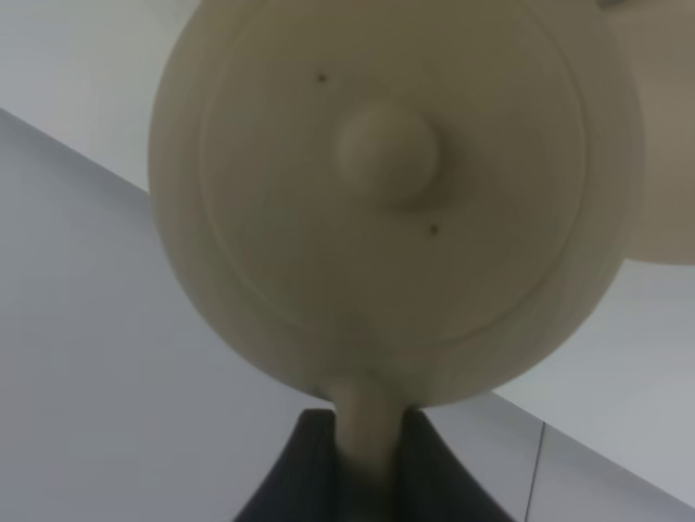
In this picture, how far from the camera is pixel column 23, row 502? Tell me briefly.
Measured from the camera, pixel column 23, row 502 is 38.3 cm away.
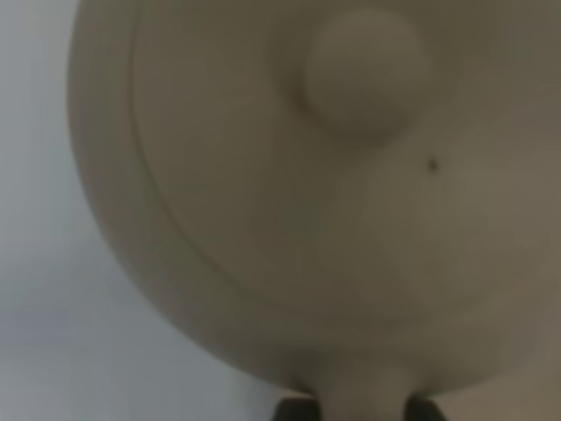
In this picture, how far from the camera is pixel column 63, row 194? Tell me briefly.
Measured from the camera, pixel column 63, row 194 is 25.6 cm away.
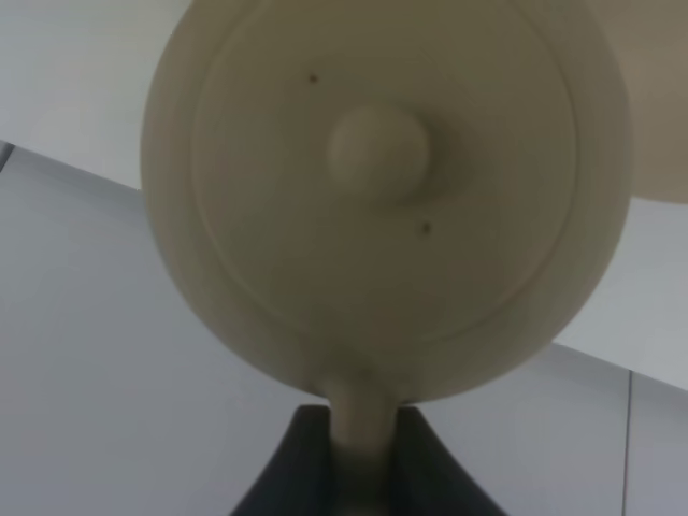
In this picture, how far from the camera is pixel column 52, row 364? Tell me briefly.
Measured from the camera, pixel column 52, row 364 is 41.6 cm away.
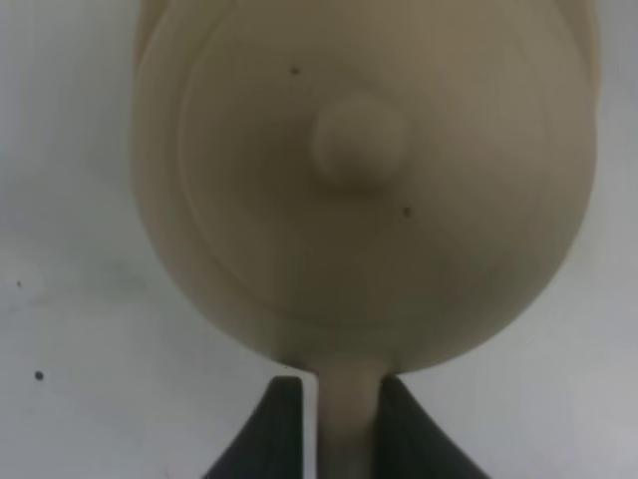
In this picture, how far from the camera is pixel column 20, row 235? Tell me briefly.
Measured from the camera, pixel column 20, row 235 is 16.3 cm away.
